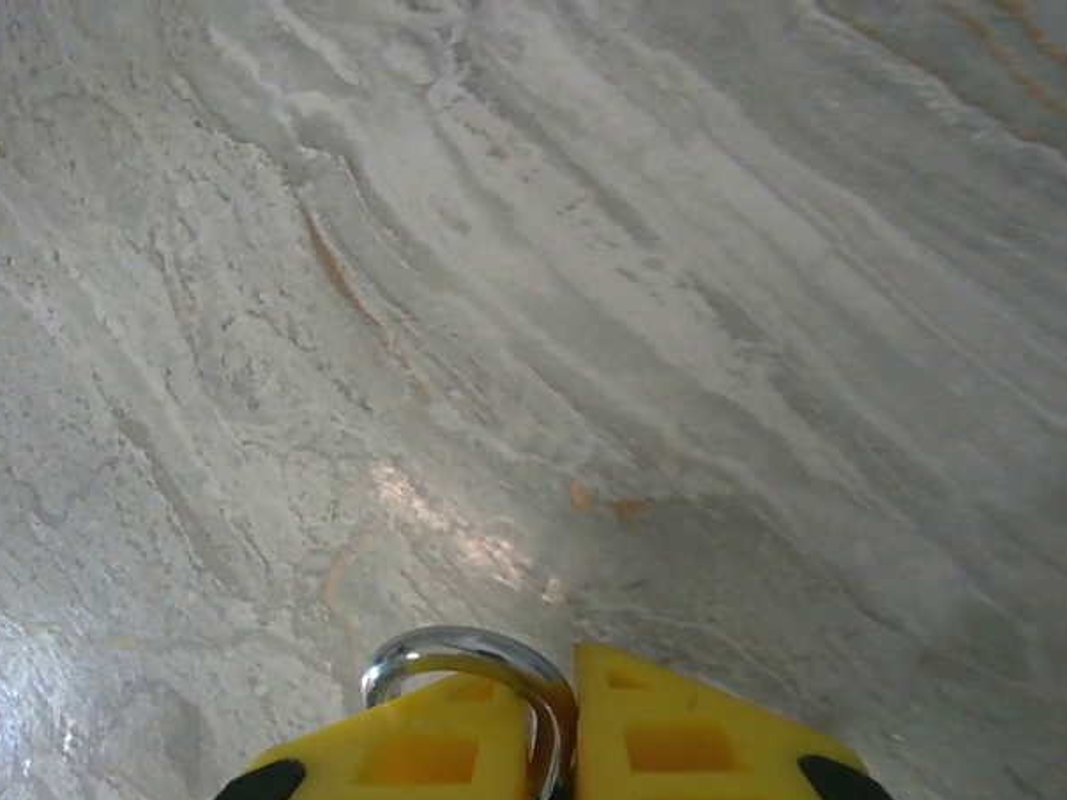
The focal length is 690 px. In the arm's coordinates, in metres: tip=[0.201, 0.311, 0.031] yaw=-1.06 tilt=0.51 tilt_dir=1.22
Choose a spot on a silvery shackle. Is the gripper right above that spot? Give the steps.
Silvery shackle: at (463, 659)
Going straight down, the gripper lands at: (552, 685)
Error right in the picture ≈ -0.007 m
Error up in the picture ≈ 0.008 m
Picture right, in the arm's axes = (cos(yaw), sin(yaw)) = (cos(-1.06), sin(-1.06)) = (0.489, -0.872)
Picture up, in the arm's axes = (-sin(yaw), cos(yaw)) = (0.872, 0.489)
Move = error right × picture right + error up × picture up = -0.007 × (0.489, -0.872) + 0.008 × (0.872, 0.489) = (0.004, 0.010) m
Target = tip + move = (0.201, 0.311) + (0.004, 0.010) = (0.205, 0.321) m
Distance to move = √(0.004² + 0.010²) = 0.011 m
Lined up (within 0.02 m)? 0.011 < 0.02, so yes
